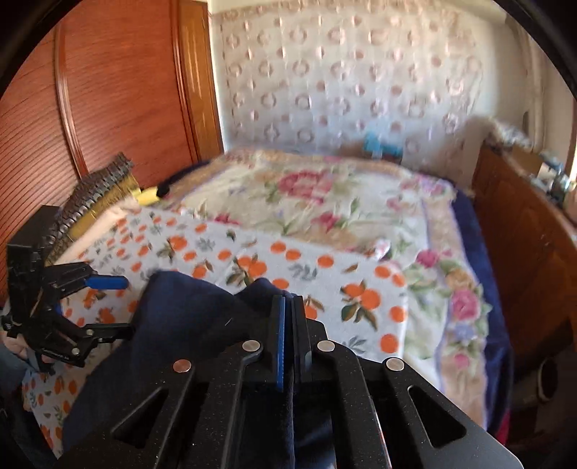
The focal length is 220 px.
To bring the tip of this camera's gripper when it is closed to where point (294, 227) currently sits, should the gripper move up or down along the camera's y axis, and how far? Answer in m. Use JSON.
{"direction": "up", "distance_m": 0.108}

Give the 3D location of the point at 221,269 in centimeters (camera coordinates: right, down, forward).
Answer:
(-9.1, 3.0, 31.5)

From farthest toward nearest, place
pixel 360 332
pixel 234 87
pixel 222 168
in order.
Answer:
pixel 234 87, pixel 222 168, pixel 360 332

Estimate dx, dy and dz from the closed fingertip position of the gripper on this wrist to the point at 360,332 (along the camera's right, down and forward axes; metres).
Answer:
(0.080, 0.055, 0.098)

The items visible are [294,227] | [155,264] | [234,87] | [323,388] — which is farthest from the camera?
[234,87]

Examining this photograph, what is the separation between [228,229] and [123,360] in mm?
279

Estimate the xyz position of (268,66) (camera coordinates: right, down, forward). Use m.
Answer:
(-0.146, -1.546, 1.472)

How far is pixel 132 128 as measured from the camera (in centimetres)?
75.7

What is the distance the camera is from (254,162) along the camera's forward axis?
120.7 cm

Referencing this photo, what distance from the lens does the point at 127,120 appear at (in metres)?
0.71

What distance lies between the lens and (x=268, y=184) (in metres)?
1.03

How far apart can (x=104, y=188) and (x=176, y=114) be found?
0.92 meters

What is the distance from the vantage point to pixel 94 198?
1.040ft

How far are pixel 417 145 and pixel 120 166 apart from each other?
6.226 feet

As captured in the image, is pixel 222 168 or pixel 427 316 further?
pixel 222 168

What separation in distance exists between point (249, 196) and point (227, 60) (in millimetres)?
1663

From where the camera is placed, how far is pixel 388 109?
140.1cm

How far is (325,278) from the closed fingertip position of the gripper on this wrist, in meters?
0.17

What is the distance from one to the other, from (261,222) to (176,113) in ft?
2.73

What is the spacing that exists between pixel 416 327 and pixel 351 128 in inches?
65.58

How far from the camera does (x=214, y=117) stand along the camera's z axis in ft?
6.30

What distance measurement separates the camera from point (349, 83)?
1377 millimetres

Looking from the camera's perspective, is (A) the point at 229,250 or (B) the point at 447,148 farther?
(B) the point at 447,148

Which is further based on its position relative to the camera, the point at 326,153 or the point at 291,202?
the point at 326,153

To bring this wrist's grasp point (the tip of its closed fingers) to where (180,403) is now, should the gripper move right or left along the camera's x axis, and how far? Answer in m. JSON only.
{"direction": "left", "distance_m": 0.032}

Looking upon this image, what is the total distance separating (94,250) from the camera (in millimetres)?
344

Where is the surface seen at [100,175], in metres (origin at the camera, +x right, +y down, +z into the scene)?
(-0.392, -0.153, 0.340)
